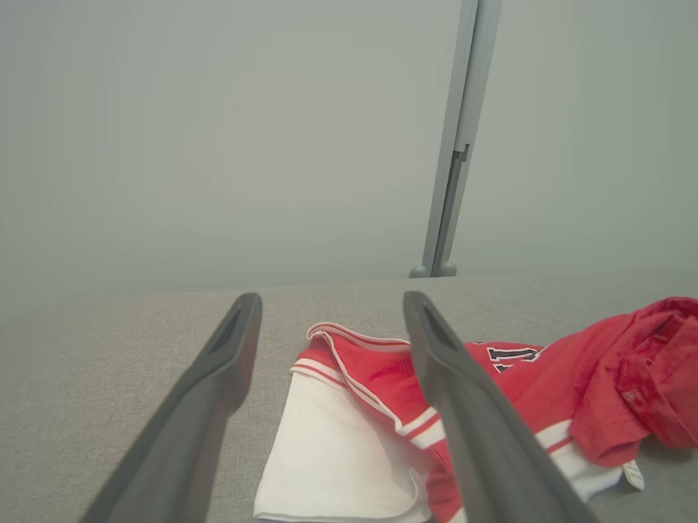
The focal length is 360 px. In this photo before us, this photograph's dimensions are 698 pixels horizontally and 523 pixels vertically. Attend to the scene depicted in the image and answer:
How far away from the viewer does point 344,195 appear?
719 millimetres

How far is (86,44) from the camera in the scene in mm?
523

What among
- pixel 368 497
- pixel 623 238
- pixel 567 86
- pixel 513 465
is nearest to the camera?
pixel 513 465

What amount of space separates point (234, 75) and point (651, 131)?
869 mm

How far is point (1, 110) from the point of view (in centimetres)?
52.9

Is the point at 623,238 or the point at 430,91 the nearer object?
the point at 430,91

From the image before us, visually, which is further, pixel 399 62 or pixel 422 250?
pixel 422 250

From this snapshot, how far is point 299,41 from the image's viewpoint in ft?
1.930

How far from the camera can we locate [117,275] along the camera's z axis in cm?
68.7

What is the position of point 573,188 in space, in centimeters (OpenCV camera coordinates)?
(50.3, -16.4, 81.5)

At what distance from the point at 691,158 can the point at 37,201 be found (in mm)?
1372

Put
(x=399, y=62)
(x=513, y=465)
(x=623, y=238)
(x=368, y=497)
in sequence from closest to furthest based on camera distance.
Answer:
(x=513, y=465)
(x=368, y=497)
(x=399, y=62)
(x=623, y=238)

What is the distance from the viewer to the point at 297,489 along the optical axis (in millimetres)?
218

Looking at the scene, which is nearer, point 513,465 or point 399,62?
point 513,465

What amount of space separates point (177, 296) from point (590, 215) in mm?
902

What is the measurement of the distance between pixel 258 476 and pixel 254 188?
0.543 meters

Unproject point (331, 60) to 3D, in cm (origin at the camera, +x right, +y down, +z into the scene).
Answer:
(-3.1, -33.9, 61.1)

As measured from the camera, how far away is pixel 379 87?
64.5 cm

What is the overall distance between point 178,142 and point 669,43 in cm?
95.9

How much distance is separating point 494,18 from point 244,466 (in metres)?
0.769

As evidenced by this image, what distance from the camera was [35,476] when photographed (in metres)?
0.219

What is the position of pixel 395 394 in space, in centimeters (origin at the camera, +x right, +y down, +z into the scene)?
(3.3, 9.7, 25.7)

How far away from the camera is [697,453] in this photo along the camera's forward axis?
0.251 metres
